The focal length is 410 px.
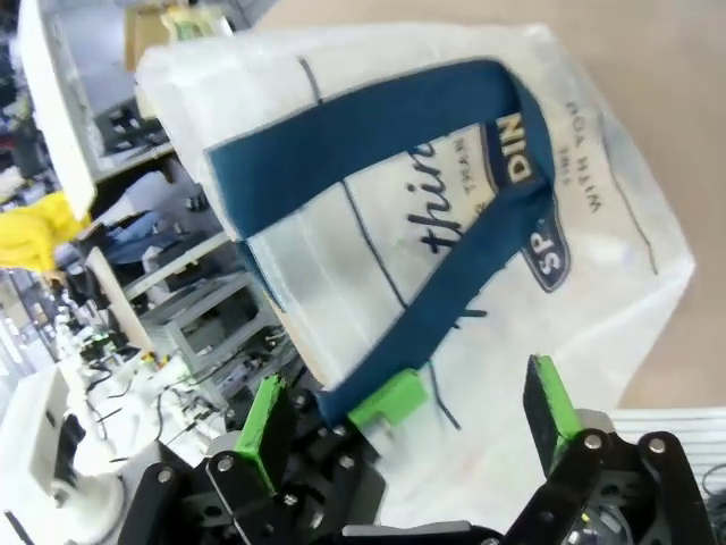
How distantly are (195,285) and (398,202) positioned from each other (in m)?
2.659

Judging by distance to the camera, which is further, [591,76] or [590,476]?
[591,76]

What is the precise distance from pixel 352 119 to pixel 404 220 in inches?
2.10

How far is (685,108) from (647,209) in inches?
3.59

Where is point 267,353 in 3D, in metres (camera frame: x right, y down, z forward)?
(-0.662, 0.479, 2.609)

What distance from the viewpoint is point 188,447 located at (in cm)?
220.2

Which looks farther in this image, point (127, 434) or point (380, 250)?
point (127, 434)

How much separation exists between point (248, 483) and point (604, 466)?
94 millimetres

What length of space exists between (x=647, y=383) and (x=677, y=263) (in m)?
0.144

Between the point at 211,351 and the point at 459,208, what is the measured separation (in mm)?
2453

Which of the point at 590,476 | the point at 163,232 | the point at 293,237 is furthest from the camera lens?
the point at 163,232

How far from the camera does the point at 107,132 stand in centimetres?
220.3

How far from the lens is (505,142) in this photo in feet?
0.690

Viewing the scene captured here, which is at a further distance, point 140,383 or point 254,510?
point 140,383

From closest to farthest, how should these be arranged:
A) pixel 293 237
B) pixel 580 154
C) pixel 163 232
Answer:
pixel 293 237, pixel 580 154, pixel 163 232

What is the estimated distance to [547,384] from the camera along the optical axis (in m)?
0.124

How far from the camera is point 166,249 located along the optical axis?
267.0 cm

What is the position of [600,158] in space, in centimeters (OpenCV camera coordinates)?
(17.3, -9.1, 26.4)

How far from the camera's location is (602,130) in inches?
10.41

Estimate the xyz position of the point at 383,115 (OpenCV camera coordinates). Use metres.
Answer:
(0.007, -0.074, 0.176)

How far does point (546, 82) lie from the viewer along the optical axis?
0.241 metres

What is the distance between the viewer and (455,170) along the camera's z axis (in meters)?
0.201

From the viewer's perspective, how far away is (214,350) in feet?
7.857
